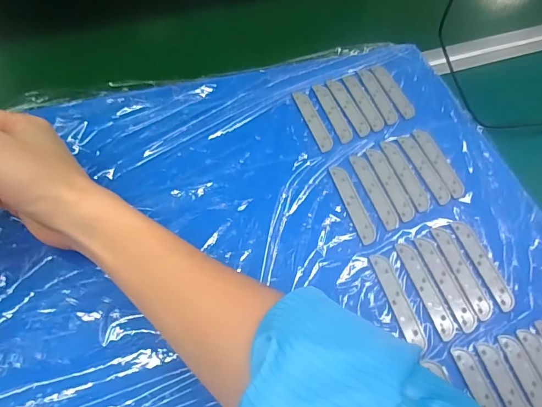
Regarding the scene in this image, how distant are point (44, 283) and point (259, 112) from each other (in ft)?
0.78

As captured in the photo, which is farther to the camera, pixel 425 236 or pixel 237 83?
pixel 237 83

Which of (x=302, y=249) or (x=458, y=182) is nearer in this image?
(x=302, y=249)

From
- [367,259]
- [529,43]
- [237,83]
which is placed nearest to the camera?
[367,259]

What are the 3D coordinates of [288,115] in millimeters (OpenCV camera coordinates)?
(17, -86, 401)

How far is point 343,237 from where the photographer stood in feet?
1.09

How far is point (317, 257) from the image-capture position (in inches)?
12.70

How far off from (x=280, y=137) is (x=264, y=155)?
26 millimetres

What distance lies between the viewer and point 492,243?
336 millimetres

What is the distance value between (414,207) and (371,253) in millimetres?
62

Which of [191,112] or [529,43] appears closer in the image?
[191,112]

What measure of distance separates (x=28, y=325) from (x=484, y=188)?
381 mm

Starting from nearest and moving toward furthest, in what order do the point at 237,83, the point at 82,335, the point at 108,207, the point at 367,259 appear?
the point at 108,207 < the point at 82,335 < the point at 367,259 < the point at 237,83

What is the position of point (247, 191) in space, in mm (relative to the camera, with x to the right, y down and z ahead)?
(-20, -11, 353)

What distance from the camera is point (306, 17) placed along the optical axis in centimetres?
107.9

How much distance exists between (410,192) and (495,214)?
0.238 feet

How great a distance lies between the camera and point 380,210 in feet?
1.14

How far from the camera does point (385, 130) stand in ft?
1.30

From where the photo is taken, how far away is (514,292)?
1.035 feet

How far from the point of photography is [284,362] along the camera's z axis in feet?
0.61

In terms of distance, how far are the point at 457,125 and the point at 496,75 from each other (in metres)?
0.10

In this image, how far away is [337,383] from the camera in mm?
186

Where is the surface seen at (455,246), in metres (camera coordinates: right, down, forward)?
(0.151, 0.035, 0.334)
